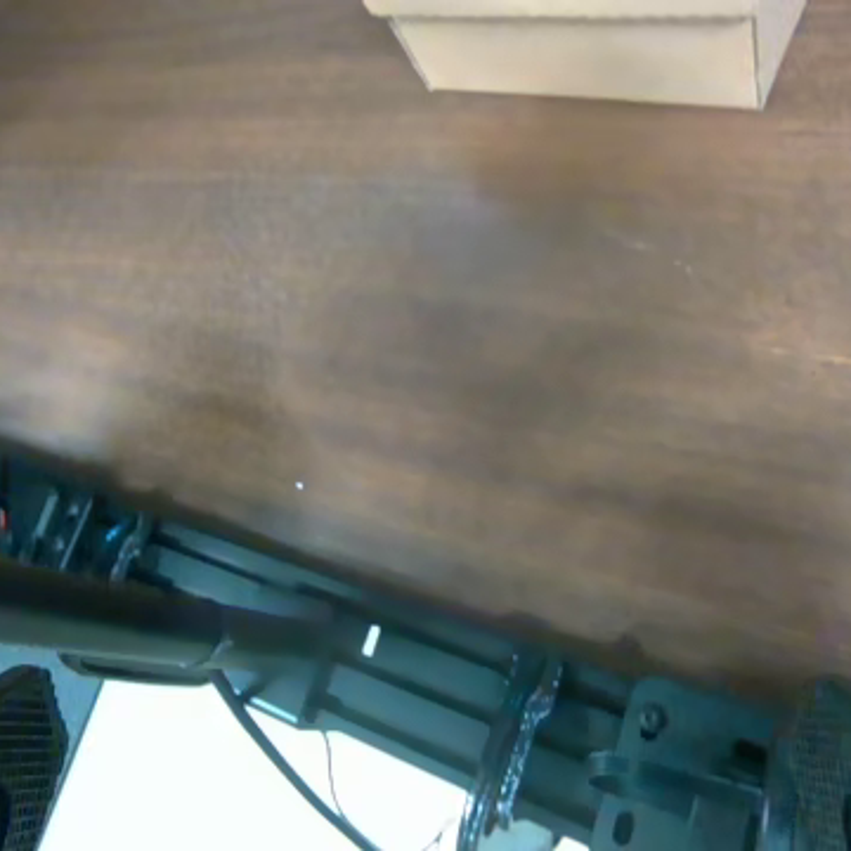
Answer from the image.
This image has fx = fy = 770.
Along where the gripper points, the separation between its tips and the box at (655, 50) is 31.8 cm.
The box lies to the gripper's right.
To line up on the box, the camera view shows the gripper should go up.
